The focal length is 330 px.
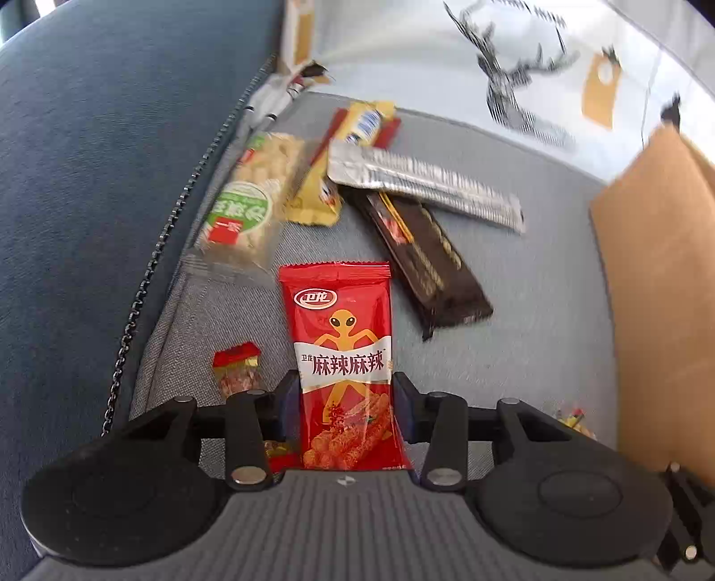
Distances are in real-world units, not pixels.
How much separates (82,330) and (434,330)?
181 mm

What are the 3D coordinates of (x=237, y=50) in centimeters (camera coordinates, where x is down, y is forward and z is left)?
(-18.5, 18.6, 8.2)

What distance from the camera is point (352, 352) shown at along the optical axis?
0.15m

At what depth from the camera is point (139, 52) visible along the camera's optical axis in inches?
3.95

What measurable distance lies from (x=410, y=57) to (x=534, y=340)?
329mm

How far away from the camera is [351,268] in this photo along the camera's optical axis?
0.16 meters

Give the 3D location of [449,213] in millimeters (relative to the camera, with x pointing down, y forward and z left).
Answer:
(-63, 229, -73)

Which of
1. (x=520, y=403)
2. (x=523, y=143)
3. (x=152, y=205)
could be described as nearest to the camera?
(x=520, y=403)

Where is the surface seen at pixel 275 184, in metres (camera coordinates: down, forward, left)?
(-0.071, 0.196, 0.046)

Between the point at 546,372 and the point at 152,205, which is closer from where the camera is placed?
the point at 152,205

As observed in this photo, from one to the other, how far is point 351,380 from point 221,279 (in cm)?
9.8

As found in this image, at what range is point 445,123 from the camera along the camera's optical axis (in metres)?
0.28

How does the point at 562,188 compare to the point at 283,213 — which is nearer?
the point at 283,213

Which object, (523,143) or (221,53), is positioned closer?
(221,53)

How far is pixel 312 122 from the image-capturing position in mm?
260

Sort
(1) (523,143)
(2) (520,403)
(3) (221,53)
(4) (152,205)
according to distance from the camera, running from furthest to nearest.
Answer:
(1) (523,143)
(3) (221,53)
(4) (152,205)
(2) (520,403)

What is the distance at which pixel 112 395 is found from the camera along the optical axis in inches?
4.91

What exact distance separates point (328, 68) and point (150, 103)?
27.3 cm

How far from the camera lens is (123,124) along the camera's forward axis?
0.10 m

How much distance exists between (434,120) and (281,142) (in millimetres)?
156

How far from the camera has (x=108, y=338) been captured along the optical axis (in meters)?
0.12

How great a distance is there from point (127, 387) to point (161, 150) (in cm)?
12.3

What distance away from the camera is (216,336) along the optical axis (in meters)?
0.17
